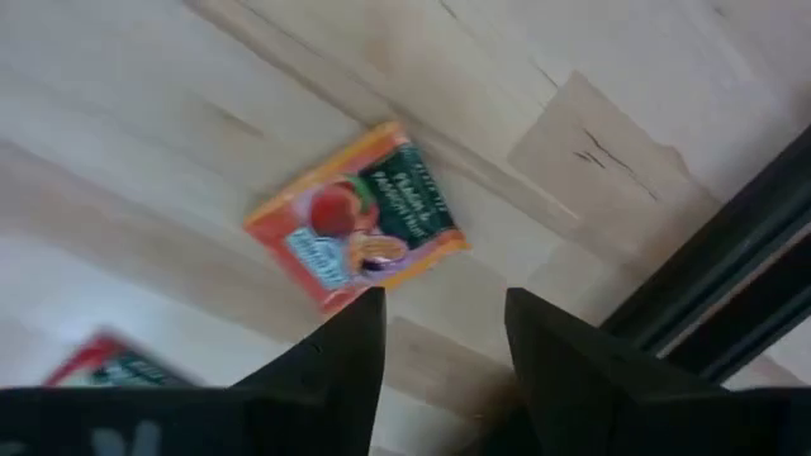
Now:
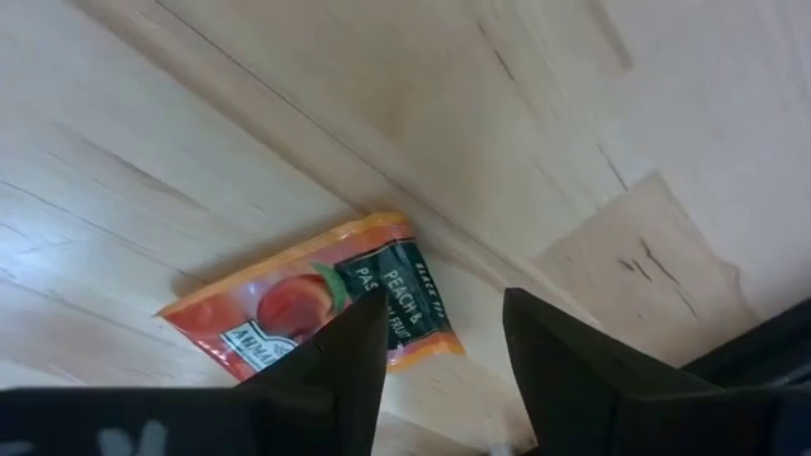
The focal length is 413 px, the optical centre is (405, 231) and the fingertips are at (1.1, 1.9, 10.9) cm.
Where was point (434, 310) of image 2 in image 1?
[437, 207]
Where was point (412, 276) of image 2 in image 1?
[416, 177]
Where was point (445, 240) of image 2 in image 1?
[434, 144]
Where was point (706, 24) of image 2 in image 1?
out of view
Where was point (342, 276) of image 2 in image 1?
[365, 180]
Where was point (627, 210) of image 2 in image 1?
[567, 107]
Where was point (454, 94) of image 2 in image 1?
[420, 33]
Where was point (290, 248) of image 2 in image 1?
[326, 163]
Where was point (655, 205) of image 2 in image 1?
[587, 100]
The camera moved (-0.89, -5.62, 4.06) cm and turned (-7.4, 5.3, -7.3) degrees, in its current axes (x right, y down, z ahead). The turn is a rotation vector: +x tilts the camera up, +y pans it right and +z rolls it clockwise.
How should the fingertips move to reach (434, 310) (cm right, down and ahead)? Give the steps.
Same point in image 1: (437, 207)
Lens distortion: small
Without the rotation = (437, 207) rotated by (7.4, -5.3, 7.3) degrees = (405, 155)
Disparity in y = 155 − 310 = -155 px
Pixels from centre = 155 − 231 = -76 px
Depth = (focal length × move down − pixels from centre × move ahead) ÷ disparity = (413 × (-5.62) − (-76) × 4.06) ÷ (-155) = (-2321.06 − (-308.56)) ÷ (-155) = -2012.5 ÷ (-155) = 13.0 cm
Right of the camera = (x − centre x) × depth ÷ focal length = (434 − 405) × 13.0 ÷ 413 = 0.9 cm
Down from the camera = (y − centre y) × depth ÷ focal length = (310 − 231) × 13.0 ÷ 413 = 2.5 cm
From the fingertips = (right, down, depth) − fingertips = (0.9, 2.5, 13.0) − (1.1, 1.9, 10.9) = (-0.2, 0.6, 2.1) cm
Between the fingers? no
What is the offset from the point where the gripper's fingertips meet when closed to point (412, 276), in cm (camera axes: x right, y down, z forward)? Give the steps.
Same point in image 1: (416, 177)
Lens distortion: small
Without the rotation = (416, 177) rotated by (7.4, -5.3, 7.3) degrees = (388, 121)
Disparity in y = 121 − 276 = -155 px
Pixels from centre = 121 − 231 = -110 px
Depth = (focal length × move down − pixels from centre × move ahead) ÷ disparity = (413 × (-5.62) − (-110) × 4.06) ÷ (-155) = (-2321.06 − (-446.6)) ÷ (-155) = -1874.46 ÷ (-155) = 12.1 cm
Right of the camera = (x − centre x) × depth ÷ focal length = (412 − 405) × 12.1 ÷ 413 = 0.2 cm
Down from the camera = (y − centre y) × depth ÷ focal length = (276 − 231) × 12.1 ÷ 413 = 1.3 cm
From the fingertips = (right, down, depth) − fingertips = (0.2, 1.3, 12.1) − (1.1, 1.9, 10.9) = (-0.9, -0.6, 1.2) cm
Between the fingers? maybe
